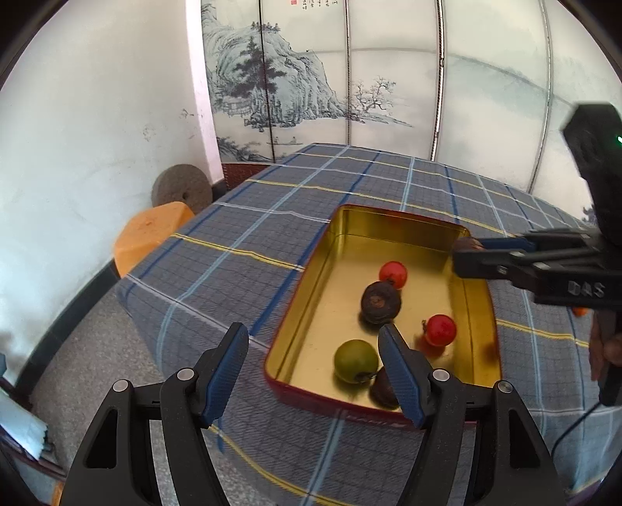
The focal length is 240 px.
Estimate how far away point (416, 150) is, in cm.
90.9
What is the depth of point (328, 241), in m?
0.279
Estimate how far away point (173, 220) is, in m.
0.720
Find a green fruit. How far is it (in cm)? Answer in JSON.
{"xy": [355, 357], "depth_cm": 16.4}
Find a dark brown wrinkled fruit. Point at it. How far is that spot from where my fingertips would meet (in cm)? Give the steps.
Where the fingertips would meet: pixel (311, 326), depth ≈ 13.1 cm
Dark brown wrinkled fruit: pixel (381, 301), depth ≈ 21.4 cm
Forward = object depth - fingertip depth = 21.4 - 13.1 = 8.3 cm
Right of the fingertips ≈ 6.4 cm
Down from the fingertips ≈ 0.0 cm
Straight-line distance = √(forward² + right² + down²) = √(8.3² + 6.4² + 0.0²) = 10.5 cm
